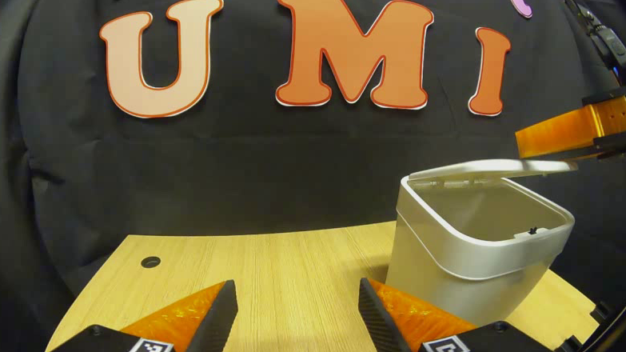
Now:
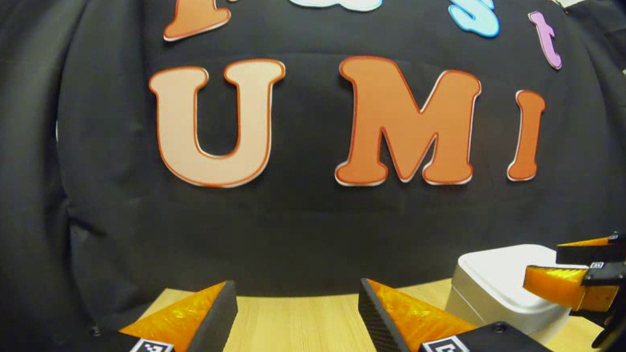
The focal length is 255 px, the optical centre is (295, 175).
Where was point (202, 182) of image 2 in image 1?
[148, 114]
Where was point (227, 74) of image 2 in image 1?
[169, 13]
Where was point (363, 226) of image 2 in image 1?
[311, 152]
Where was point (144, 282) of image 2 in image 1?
[104, 228]
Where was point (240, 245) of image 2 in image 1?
[189, 177]
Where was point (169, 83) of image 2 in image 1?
[116, 29]
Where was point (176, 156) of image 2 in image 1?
[123, 93]
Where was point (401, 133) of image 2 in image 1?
[344, 54]
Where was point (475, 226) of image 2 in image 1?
[434, 157]
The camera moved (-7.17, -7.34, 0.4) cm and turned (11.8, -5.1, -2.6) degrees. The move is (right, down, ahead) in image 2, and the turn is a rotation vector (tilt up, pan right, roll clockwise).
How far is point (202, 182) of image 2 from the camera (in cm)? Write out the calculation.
Same point in image 1: (148, 114)
Lens distortion: too large to triangulate
Estimated depth ≈ 52.9 cm
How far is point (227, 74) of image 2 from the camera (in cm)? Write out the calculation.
Same point in image 1: (169, 13)
Lens distortion: too large to triangulate
Estimated depth ≈ 47.9 cm
